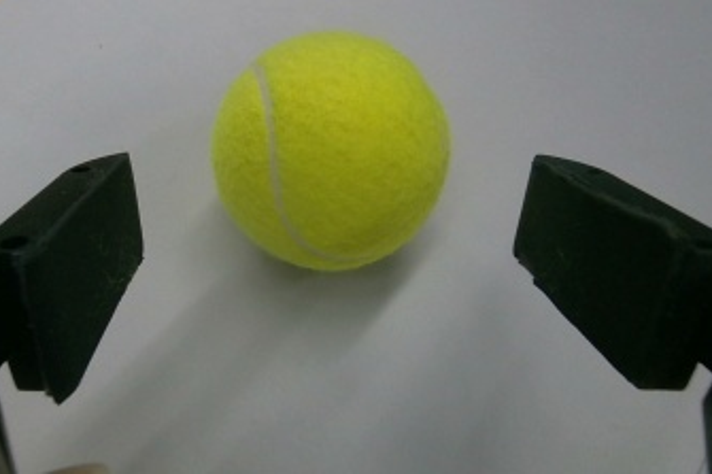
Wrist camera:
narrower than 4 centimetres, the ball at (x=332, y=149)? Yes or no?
No.
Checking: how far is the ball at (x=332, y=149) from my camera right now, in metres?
0.105 metres.
